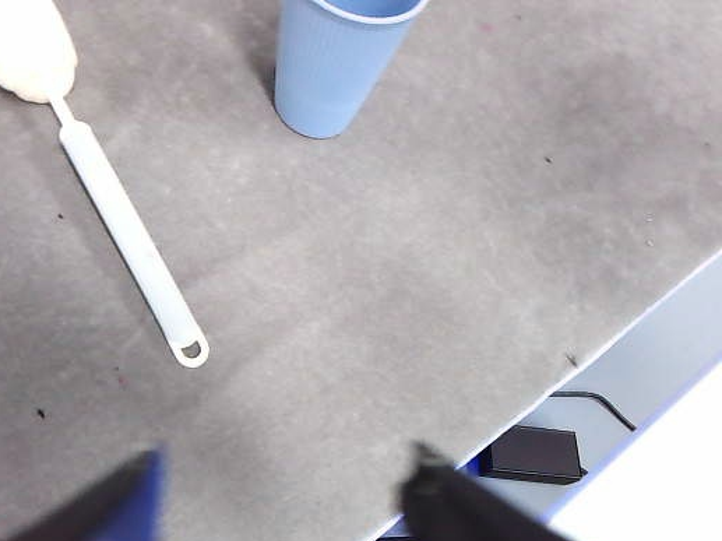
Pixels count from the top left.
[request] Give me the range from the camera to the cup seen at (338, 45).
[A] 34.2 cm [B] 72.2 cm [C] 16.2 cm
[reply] [A]
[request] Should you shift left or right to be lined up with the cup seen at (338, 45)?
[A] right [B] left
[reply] [A]
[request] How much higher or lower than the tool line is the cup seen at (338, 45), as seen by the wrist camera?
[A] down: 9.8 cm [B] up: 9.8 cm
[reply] [B]
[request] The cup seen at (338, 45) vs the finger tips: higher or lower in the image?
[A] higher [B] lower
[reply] [A]
